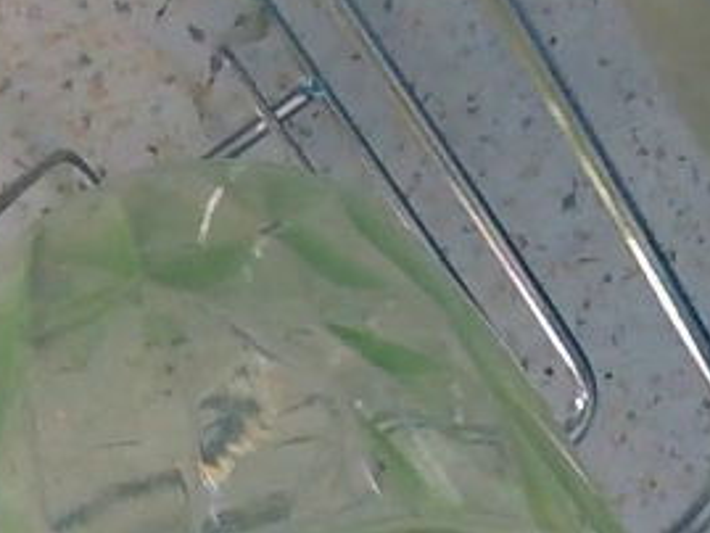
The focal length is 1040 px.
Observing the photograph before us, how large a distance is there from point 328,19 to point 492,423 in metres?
0.139

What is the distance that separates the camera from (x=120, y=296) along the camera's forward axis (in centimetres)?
9.1

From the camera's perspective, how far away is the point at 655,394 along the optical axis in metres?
0.234

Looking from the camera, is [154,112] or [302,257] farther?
[154,112]

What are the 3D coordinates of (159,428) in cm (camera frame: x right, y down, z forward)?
(-1.4, 1.2, 7.3)

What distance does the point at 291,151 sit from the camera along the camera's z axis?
201 millimetres

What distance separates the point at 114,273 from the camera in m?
0.095

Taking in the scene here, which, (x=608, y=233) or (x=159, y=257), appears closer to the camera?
(x=159, y=257)

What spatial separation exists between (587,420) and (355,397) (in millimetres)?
163

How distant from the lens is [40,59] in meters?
0.185

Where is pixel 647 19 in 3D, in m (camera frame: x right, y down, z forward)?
(0.062, -0.052, 0.221)

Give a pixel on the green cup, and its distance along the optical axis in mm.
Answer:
(249, 402), 75 mm

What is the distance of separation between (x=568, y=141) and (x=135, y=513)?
16.9cm

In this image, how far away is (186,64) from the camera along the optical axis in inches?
7.59

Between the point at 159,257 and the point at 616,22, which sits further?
the point at 616,22

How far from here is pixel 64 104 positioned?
0.187 metres

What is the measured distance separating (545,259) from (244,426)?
0.157m

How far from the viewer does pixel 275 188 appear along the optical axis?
0.379 feet
